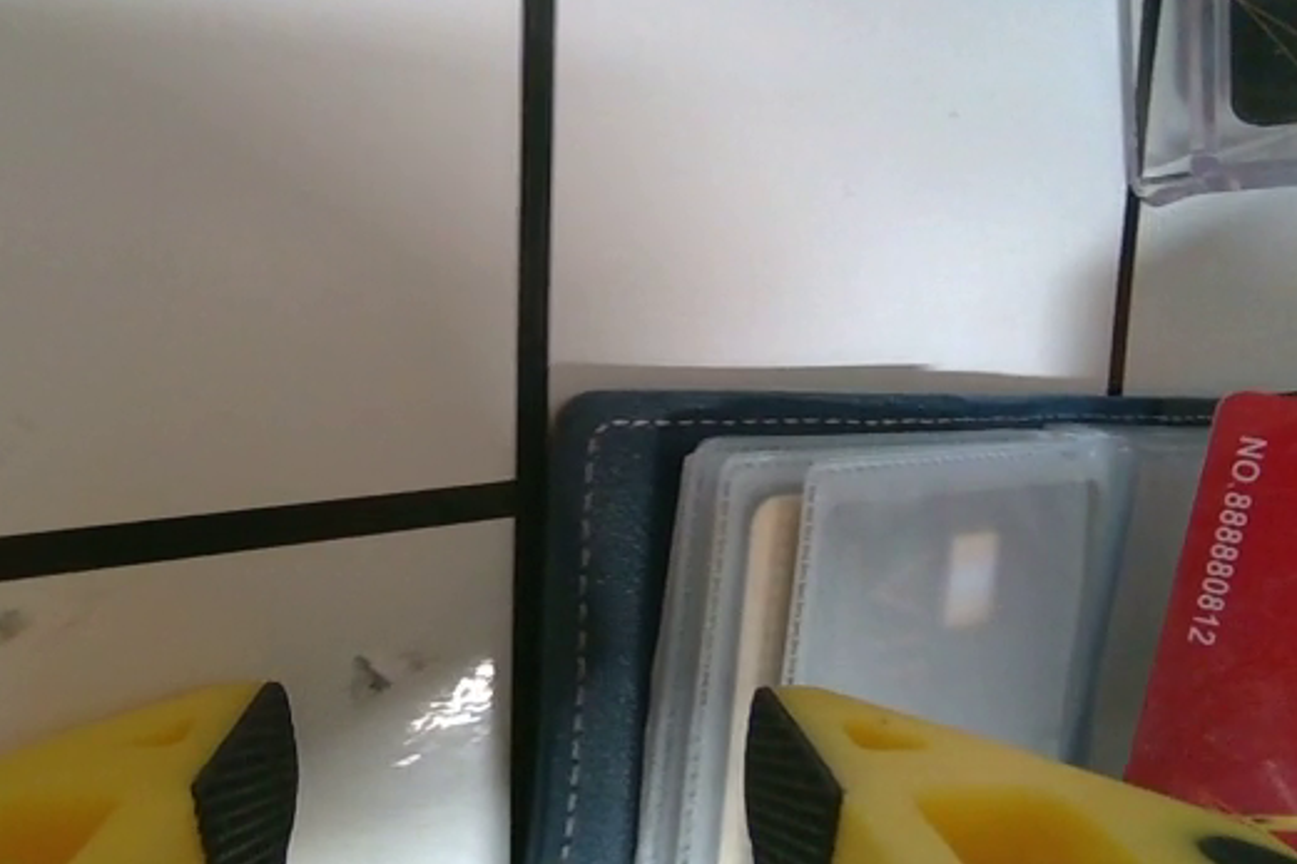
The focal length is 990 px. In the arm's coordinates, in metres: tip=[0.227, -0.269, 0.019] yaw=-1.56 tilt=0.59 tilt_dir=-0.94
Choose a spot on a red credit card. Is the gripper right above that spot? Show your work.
Red credit card: pixel (1221, 733)
Where the gripper would land: (467, 682)
Gap right in the image: about 0.087 m
Gap up in the image: about -0.014 m
Image right, in the arm's axes = (cos(yaw), sin(yaw)) = (cos(-1.56), sin(-1.56)) = (0.011, -1.000)
Image up, in the arm's axes = (-sin(yaw), cos(yaw)) = (1.000, 0.011)
Move = gap right * image right + gap up * image up = 0.087 * (0.011, -1.000) + (-0.014) * (1.000, 0.011) = (-0.013, -0.087) m
New position = tip + move = (0.227, -0.269) + (-0.013, -0.087) = (0.214, -0.356) m
Length of the move = sqrt((-0.013)^2 + (-0.087)^2) = 0.088 m
Lined up (within 0.02 m)? 0.088 >= 0.02, so no
